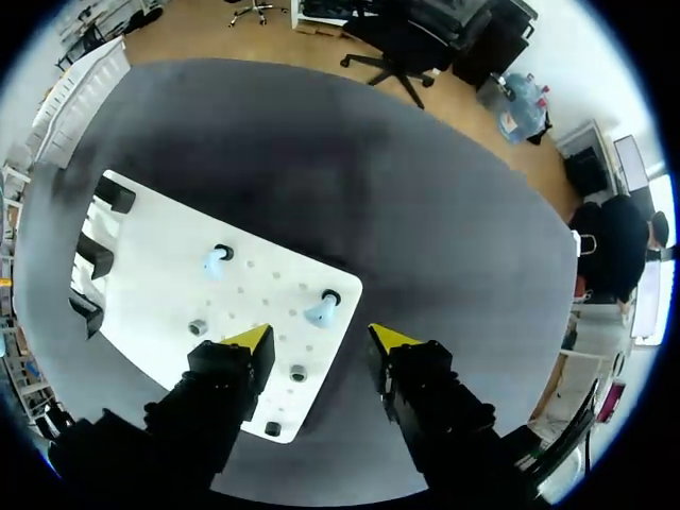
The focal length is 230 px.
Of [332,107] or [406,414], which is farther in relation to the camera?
[332,107]

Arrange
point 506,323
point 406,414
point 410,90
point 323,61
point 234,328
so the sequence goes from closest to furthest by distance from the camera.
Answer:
point 406,414 < point 234,328 < point 506,323 < point 410,90 < point 323,61

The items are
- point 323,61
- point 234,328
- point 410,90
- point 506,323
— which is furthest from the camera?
point 323,61

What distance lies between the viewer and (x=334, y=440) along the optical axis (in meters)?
0.143

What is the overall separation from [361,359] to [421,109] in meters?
0.245

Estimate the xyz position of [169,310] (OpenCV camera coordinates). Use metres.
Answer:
(-0.125, 0.050, 0.141)

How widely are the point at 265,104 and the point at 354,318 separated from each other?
205 mm

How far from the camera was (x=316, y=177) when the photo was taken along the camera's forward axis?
0.170 m

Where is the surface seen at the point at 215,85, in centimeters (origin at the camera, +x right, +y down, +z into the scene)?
(-12.4, -18.0, 17.8)

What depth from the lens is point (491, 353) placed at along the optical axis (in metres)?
0.165

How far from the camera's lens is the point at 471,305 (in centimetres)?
16.8

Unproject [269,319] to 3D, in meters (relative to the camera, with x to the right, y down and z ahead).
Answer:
(-0.040, 0.050, 0.148)

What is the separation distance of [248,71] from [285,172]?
0.150 m

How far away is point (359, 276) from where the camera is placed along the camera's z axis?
163mm

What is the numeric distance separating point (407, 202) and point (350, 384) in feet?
0.502

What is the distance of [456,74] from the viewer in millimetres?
1154

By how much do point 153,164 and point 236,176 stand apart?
101mm

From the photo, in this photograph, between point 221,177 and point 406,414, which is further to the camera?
point 221,177

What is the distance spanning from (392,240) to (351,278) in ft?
0.148

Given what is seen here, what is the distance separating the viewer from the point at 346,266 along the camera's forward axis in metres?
0.163

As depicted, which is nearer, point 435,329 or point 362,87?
point 435,329

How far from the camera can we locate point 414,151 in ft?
0.597

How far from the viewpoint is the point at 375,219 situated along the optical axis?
17.0 centimetres
